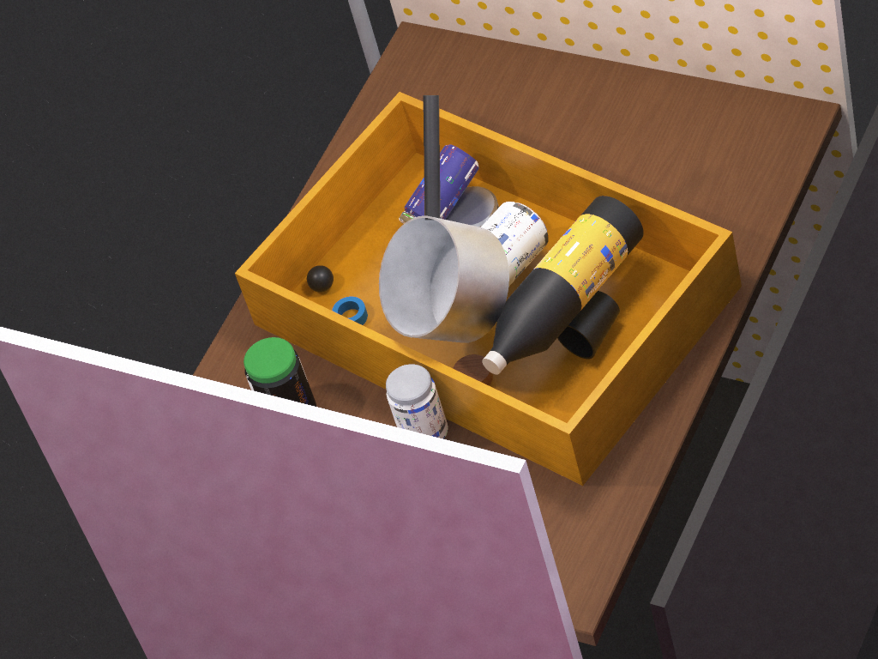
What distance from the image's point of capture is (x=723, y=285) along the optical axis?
13.054 feet

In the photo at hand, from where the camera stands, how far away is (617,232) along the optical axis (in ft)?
12.994

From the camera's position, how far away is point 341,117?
18.016 ft

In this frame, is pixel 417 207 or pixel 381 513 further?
pixel 417 207

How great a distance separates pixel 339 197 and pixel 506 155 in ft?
0.846

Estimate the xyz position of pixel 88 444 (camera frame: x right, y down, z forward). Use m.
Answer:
(-0.465, 0.153, 3.734)

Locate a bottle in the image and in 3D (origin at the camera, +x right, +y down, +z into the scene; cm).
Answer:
[564, 281], at (17.5, -6.6, 390.7)

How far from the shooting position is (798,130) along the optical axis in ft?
13.760

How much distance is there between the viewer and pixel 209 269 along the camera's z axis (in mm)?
5307

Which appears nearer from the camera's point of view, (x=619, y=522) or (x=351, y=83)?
(x=619, y=522)

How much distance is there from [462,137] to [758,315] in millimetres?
777

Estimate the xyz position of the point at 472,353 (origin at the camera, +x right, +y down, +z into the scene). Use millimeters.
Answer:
(47, 35, 4043)

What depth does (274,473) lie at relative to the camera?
3574 mm

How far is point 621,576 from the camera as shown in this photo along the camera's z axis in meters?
3.761

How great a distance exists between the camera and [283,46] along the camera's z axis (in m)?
5.647

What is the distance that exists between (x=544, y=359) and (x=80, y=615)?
1231 millimetres

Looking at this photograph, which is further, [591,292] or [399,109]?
[399,109]

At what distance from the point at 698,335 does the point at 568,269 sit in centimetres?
21.7
